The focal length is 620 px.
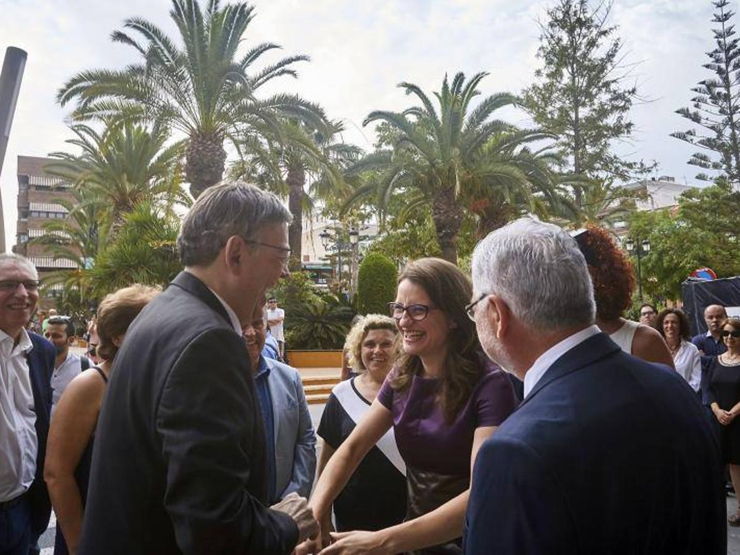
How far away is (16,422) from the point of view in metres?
2.91

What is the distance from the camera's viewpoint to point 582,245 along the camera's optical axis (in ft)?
8.63

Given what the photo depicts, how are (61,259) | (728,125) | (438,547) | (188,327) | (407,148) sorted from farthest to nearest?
(61,259) > (728,125) > (407,148) > (438,547) > (188,327)

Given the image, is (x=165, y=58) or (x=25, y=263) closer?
(x=25, y=263)

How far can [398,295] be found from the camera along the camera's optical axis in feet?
8.47

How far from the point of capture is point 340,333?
20.8 metres

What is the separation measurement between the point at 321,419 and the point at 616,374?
239 centimetres

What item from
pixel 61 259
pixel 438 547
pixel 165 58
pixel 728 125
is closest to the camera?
pixel 438 547

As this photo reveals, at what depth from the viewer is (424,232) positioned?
3131 centimetres

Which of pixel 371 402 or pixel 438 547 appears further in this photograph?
pixel 371 402

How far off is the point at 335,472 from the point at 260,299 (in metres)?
0.89

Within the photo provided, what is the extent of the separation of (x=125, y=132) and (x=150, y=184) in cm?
271

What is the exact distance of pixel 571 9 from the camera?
110 ft

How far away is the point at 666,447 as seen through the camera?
1.24 meters

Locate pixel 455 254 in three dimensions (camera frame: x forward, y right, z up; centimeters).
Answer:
(2229, 304, 80)

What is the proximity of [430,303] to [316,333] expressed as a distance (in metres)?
18.3

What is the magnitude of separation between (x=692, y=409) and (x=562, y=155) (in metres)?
25.3

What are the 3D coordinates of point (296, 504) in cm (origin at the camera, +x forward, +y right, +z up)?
(175, -21, -64)

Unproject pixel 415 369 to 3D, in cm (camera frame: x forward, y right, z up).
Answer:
(259, 19, -38)

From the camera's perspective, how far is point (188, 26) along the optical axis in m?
17.1

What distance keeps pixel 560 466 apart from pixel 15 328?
2.82m

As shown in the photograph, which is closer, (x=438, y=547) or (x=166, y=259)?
(x=438, y=547)

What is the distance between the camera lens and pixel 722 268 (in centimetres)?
2994
